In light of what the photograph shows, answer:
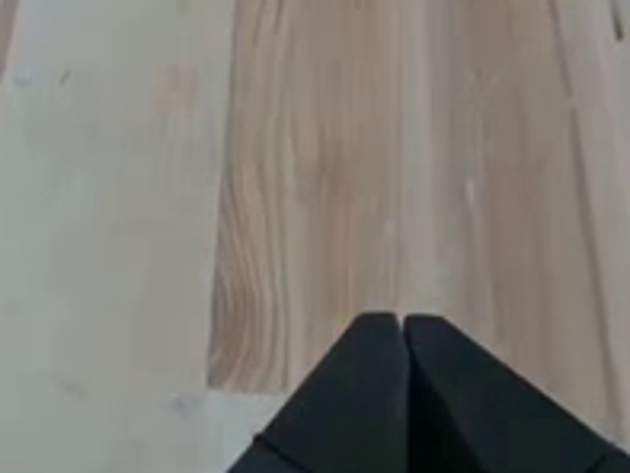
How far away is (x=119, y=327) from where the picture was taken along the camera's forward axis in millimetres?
181

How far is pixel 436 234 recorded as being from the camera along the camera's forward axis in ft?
0.683

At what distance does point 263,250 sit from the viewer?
0.643 feet

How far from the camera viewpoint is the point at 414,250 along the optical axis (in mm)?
205

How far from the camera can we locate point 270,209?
201 mm

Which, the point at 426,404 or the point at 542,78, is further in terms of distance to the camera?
the point at 542,78

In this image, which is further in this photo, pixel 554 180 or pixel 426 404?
pixel 554 180

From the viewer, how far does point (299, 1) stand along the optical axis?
0.229 meters

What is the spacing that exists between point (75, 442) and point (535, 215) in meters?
0.104

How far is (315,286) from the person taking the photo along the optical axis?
0.196 m

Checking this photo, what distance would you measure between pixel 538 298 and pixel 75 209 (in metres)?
0.091

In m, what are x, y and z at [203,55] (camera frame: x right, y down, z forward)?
(-0.023, -0.038, 0.215)

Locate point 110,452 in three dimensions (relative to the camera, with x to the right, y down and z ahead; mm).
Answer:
(-33, 35, 171)

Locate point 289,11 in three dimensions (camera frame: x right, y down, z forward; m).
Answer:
(-0.006, -0.050, 0.227)

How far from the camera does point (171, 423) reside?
0.175 m

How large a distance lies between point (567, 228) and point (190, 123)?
0.081 metres

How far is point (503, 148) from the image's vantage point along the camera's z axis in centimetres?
22.4

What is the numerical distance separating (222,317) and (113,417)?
2.7 centimetres

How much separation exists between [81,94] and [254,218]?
42mm

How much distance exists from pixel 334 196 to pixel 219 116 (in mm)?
28
